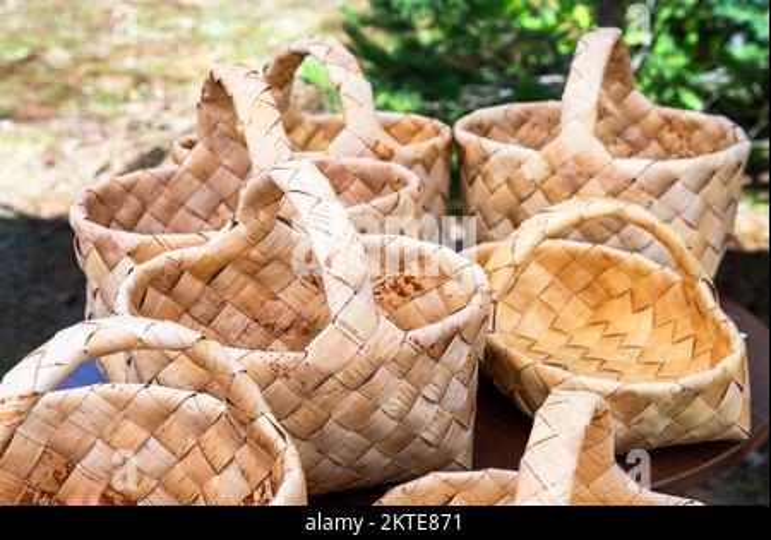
Question: Between the light tan woven basket at (331, 333) and the basket handle at (571, 222), how far is it? Reply in plain English.
Answer: They're about 0.32 m apart.

Question: Between the spot at (691, 139) and the woven basket rim at (95, 189), how far is it? Reply in plain English.
Answer: They're about 0.69 m apart.

Question: Between the spot at (309, 381) and the spot at (424, 438), how far is it? Reply in plain English.
Answer: They're about 0.12 m apart.

Question: hey which is further back, the light tan woven basket at (331, 333) or the woven basket rim at (95, 189)
Reply in plain English.
Answer: Farther: the woven basket rim

Question: What's the camera's distance to the basket handle at (571, 222)? Reply in plain English.
Answer: It's 1.34 m away.

